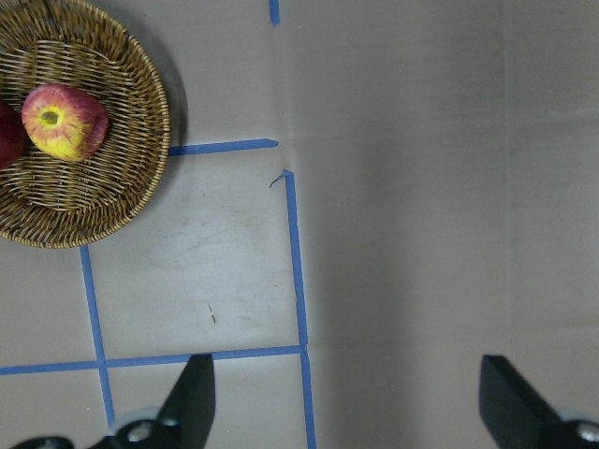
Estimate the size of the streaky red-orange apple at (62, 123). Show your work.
Actual size ≈ 6.7 cm
Endpoints: (47, 153), (80, 89)
Apparent size = √((80 - 47)² + (153 - 89)²) = 72 px
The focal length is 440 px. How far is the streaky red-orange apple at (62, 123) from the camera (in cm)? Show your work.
Depth = focal length × actual size / apparent size = 440 × 6.7 / 72 = 40.9 cm
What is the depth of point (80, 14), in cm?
41.9
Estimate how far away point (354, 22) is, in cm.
44.2
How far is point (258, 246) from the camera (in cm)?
48.3
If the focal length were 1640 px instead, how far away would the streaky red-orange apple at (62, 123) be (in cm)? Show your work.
Depth = focal length × actual size / apparent size = 1640 × 6.7 / 72 = 152.6 cm
